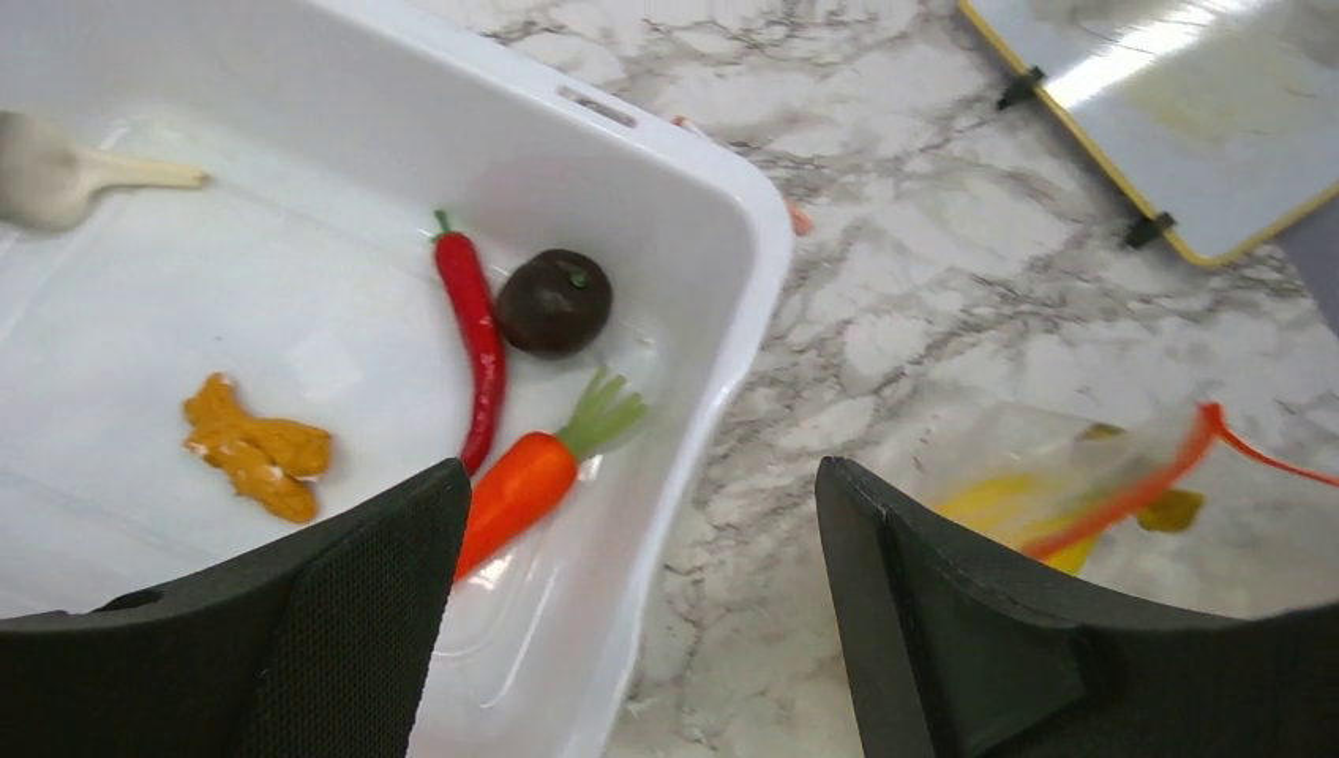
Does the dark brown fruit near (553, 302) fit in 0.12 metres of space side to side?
Yes

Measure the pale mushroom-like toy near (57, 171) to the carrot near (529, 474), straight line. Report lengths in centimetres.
Approximately 31.2 centimetres

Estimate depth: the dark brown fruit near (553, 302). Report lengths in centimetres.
Approximately 37.0 centimetres

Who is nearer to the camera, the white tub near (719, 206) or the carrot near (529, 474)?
The white tub

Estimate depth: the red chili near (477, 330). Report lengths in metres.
Approximately 0.390 metres

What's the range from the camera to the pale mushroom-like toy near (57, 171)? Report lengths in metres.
Approximately 0.374 metres

